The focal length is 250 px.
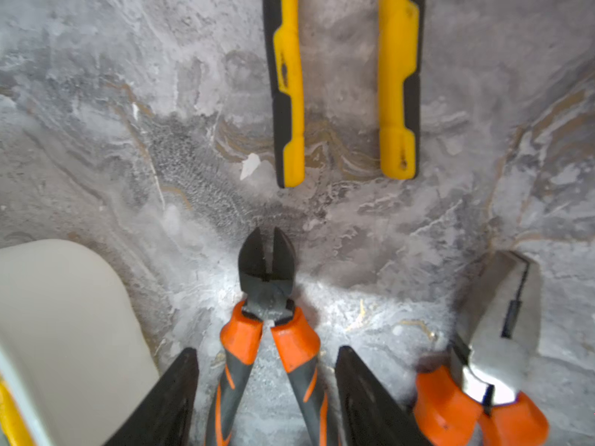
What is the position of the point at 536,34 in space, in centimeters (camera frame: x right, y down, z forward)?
(8.1, -6.0, 9.5)

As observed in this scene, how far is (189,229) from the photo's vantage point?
12.4 cm

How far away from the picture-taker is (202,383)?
0.482 feet

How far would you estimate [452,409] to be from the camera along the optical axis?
11.2cm

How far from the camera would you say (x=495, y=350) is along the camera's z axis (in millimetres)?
107

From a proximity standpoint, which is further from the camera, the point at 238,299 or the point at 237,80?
the point at 238,299

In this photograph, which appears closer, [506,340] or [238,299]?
[506,340]

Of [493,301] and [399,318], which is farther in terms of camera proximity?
[399,318]

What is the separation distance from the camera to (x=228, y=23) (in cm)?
10.0

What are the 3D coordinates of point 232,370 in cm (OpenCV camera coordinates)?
(-3.2, 6.7, 12.0)

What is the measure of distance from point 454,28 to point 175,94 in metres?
0.113

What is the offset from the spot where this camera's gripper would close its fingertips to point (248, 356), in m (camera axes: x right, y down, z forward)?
(-0.014, 0.010, 0.023)

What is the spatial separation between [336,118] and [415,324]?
0.095m

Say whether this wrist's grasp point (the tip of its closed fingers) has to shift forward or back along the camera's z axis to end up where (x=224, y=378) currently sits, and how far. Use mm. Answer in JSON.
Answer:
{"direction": "forward", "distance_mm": 29}

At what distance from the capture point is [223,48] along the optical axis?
10.3 cm

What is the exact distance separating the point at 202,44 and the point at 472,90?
10.8 cm

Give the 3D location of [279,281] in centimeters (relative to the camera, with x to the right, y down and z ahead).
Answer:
(-0.9, 2.4, 11.2)

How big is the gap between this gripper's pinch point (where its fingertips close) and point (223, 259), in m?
0.053

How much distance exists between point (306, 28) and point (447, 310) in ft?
0.421

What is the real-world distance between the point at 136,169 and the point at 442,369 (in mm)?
171

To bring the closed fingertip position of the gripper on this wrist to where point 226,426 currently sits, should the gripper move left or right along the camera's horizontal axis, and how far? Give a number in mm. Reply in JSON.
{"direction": "left", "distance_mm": 27}

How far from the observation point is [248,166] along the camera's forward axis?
11.4 cm

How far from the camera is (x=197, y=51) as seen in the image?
0.340 feet

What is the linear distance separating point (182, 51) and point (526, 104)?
0.137m

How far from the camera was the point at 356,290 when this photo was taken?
123mm
